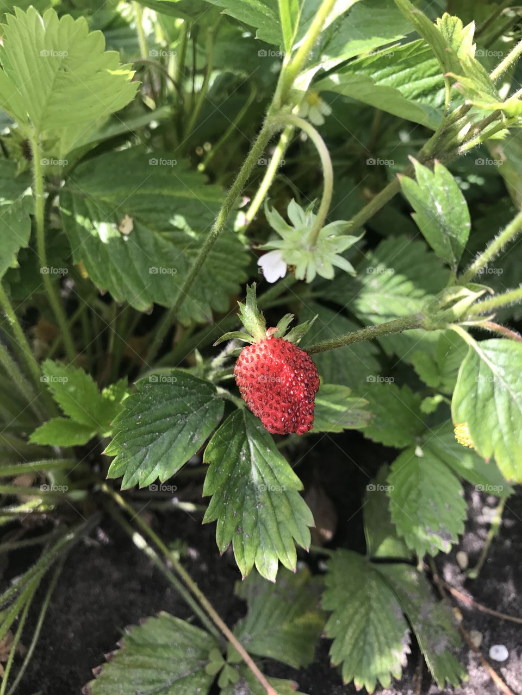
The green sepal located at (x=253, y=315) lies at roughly 13.5 cm from the camera.
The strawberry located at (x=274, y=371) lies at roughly 12.9 cm from the camera.
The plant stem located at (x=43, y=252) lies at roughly 16.1 cm from the camera.
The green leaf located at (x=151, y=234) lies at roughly 17.1 cm from the camera.
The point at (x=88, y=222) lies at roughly 16.7 cm from the camera.
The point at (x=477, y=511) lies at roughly 21.4 cm from the camera.
